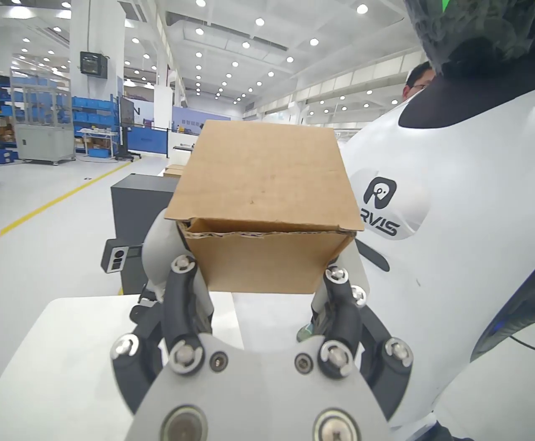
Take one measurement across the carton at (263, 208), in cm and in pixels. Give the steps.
Actual size ≈ 10.7 cm
Endpoints: (262, 293), (266, 123)
Size in the image = √((266 - 262)² + (293 - 123)²) = 170 px
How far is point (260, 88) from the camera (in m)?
7.858
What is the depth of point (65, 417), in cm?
35.0
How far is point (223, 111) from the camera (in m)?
7.717
